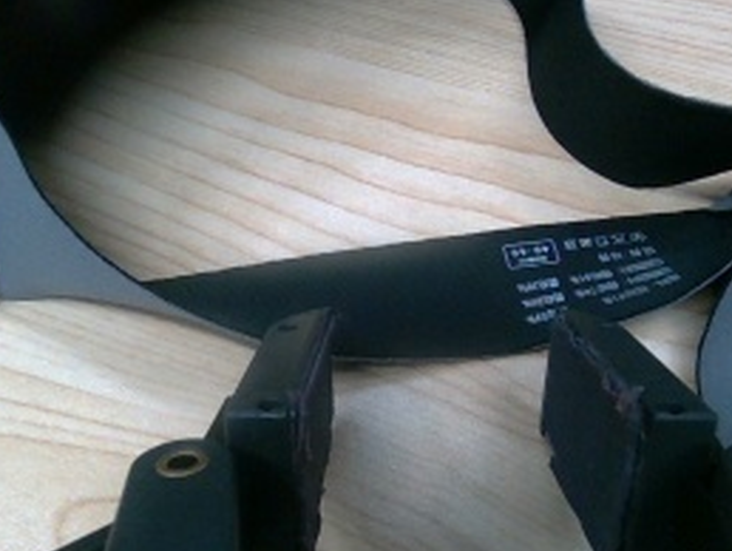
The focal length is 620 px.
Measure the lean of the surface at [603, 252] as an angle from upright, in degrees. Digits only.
87
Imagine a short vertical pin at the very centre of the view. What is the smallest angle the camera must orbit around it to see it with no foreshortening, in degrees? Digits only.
54
